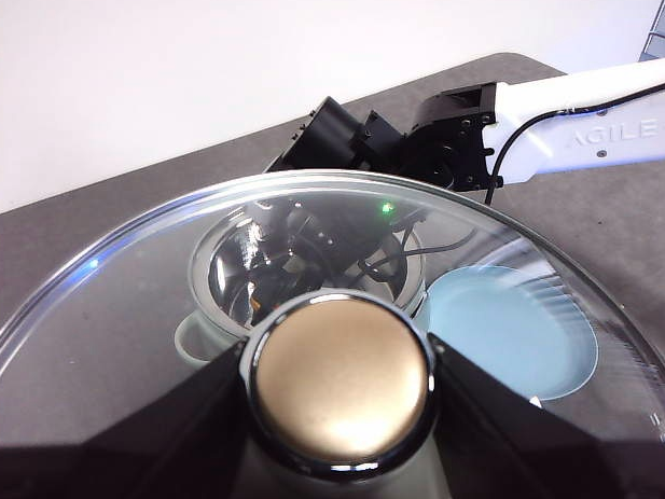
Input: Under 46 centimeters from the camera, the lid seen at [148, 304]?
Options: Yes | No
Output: Yes
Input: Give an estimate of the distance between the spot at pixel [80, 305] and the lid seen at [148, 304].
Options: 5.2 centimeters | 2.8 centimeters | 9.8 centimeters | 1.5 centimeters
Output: 2.8 centimeters
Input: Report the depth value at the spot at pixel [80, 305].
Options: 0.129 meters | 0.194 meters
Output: 0.194 meters
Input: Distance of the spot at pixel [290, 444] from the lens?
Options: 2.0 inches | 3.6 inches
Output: 3.6 inches
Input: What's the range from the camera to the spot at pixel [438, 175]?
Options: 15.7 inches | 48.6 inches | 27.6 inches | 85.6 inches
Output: 15.7 inches
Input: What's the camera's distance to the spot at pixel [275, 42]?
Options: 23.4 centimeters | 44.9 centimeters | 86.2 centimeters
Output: 86.2 centimeters
